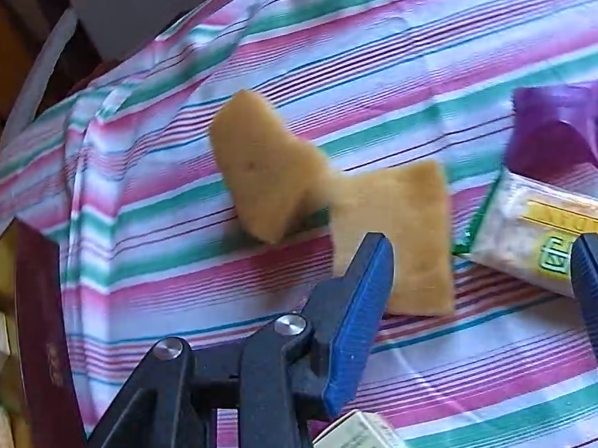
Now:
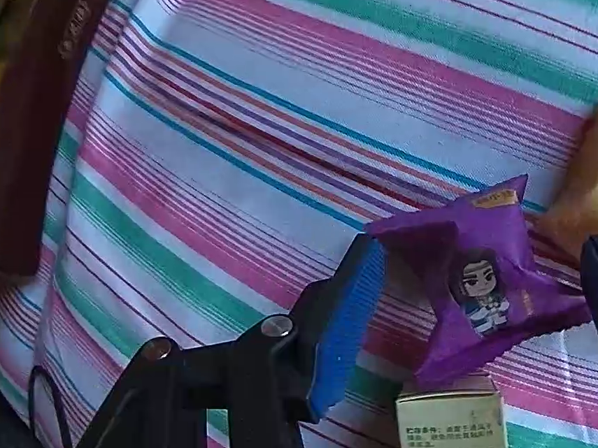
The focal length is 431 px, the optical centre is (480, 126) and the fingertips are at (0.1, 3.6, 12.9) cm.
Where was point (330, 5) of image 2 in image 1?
[183, 263]
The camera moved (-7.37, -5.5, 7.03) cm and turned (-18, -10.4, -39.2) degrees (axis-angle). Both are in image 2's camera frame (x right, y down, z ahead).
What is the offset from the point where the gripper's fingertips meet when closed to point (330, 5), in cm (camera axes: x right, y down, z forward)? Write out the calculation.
Same point in image 1: (183, 263)
Lens distortion: too large to triangulate
Estimated depth ≈ 17.7 cm
Right of the camera ≈ -6.6 cm
Down from the camera ≈ -5.3 cm
From the fingertips = (right, down, depth) - fingertips = (-6.6, -5.3, 17.7) - (0.1, 3.6, 12.9) = (-6.7, -8.9, 4.8) cm
Between the fingers? no
